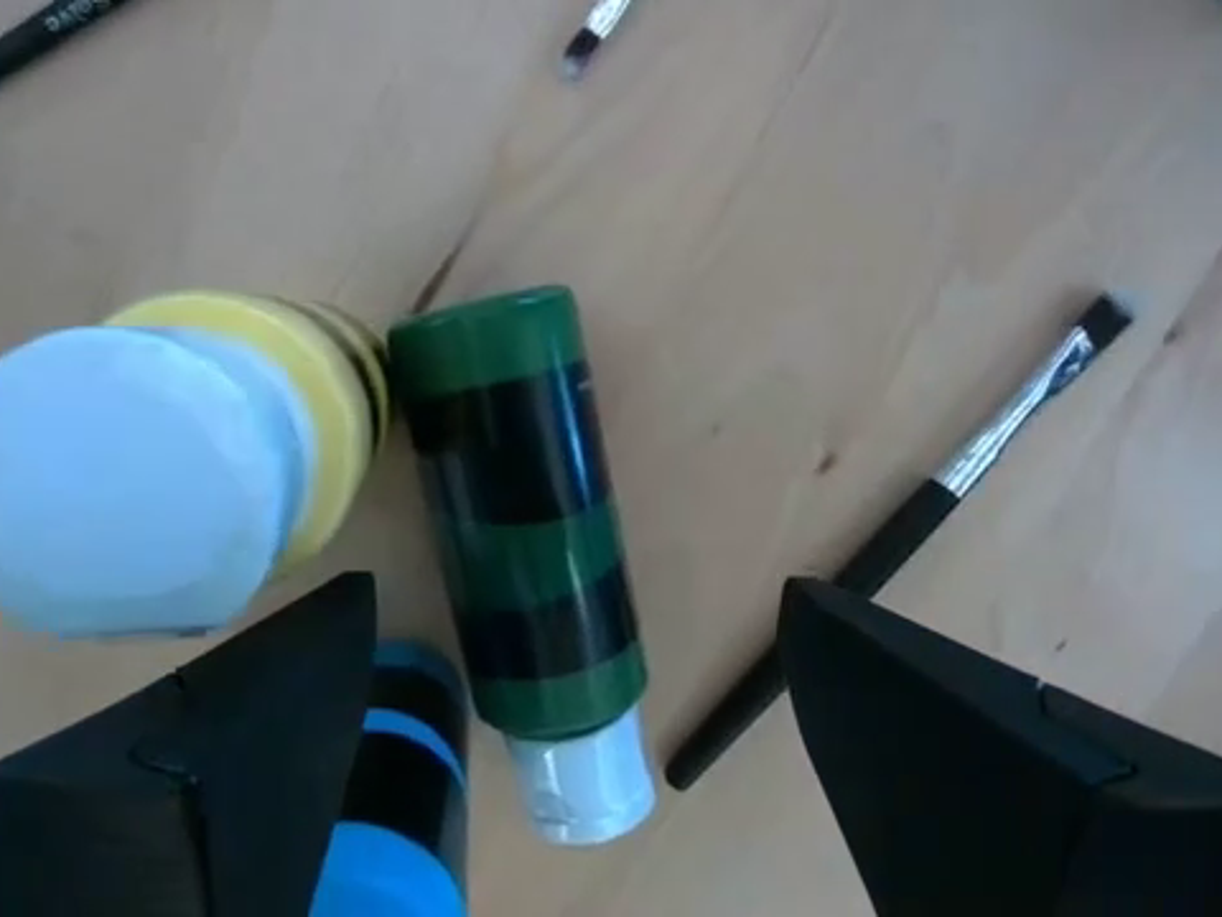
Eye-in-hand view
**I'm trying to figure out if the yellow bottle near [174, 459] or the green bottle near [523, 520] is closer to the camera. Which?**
the yellow bottle

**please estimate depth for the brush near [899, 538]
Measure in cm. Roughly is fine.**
17 centimetres

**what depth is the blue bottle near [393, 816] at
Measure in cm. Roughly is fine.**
11 centimetres

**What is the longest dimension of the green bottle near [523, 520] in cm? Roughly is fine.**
10 centimetres

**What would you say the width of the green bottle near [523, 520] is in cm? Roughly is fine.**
3 centimetres

